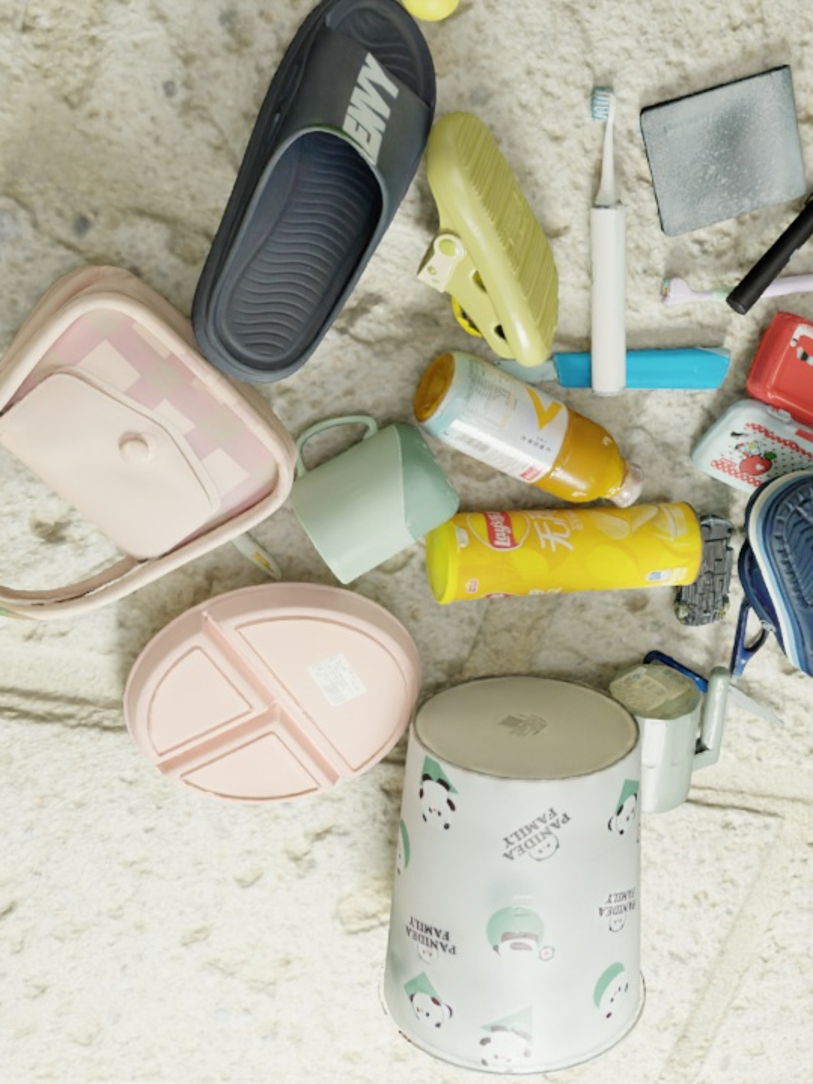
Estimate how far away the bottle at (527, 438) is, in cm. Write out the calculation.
Edge pixels: (419, 378), (641, 489)
Physical span across the view: about 18.7 cm
Span in the image = sqrt((641 - 419)^2 + (489 - 378)^2) = 248 px
Focal length: about 1380 px
Distance from the camera = focal length * physical span / span in the image = 1380 * 18.7 / 248 = 104.1 cm
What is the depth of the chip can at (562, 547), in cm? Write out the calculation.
Edge pixels: (425, 559), (702, 538)
Physical span across the view: about 22.0 cm
Span in the image = sqrt((702 - 425)^2 + (559 - 538)^2) = 278 px
Distance from the camera = focal length * physical span / span in the image = 1380 * 22.0 / 278 = 109.2 cm
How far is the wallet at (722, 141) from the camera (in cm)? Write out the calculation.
Edge pixels: (651, 175), (798, 129)
Physical span across the view: about 11.4 cm
Span in the image = sqrt((798 - 651)^2 + (175 - 129)^2) = 154 px
Distance from the camera = focal length * physical span / span in the image = 1380 * 11.4 / 154 = 102.2 cm
